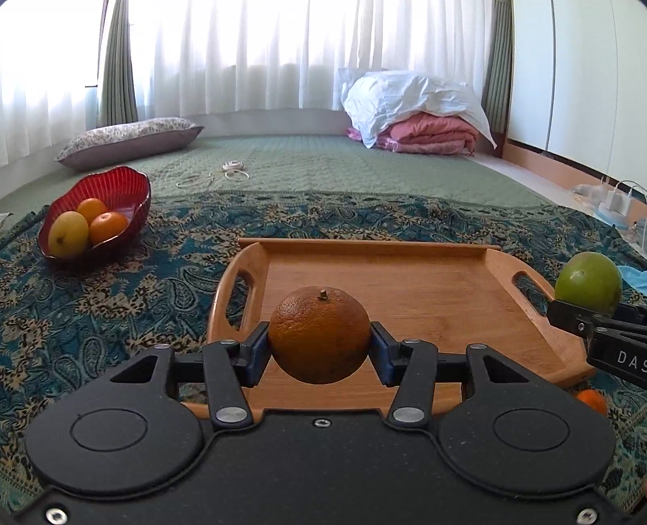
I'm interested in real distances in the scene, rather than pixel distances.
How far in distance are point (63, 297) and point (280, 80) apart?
5.036ft

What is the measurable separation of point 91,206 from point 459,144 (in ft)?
4.87

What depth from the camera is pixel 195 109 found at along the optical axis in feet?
4.74

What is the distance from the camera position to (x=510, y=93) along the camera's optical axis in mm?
1349

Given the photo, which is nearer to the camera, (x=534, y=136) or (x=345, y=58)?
(x=534, y=136)

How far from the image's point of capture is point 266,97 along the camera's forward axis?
4.835 ft

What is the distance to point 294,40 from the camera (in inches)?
52.10

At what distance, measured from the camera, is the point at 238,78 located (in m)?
1.40

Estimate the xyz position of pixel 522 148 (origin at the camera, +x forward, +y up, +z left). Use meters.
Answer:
(1.347, 0.600, -1.128)

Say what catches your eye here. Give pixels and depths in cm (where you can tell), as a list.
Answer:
- small orange (593, 399)
- patterned cloth (100, 307): 27.2 cm
- red bowl (121, 193): 45.4 cm
- wooden tray (424, 290): 33.2 cm

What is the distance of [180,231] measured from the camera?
17.65 inches

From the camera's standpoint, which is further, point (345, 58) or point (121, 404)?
point (345, 58)

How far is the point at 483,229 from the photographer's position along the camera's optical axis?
49.0cm

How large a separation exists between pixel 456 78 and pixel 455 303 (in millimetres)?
1747

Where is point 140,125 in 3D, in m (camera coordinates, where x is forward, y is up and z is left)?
(1.066, 0.566, 0.793)

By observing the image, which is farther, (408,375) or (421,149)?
(421,149)

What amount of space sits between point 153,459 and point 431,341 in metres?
0.26

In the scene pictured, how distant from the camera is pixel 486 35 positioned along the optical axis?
4.227 feet
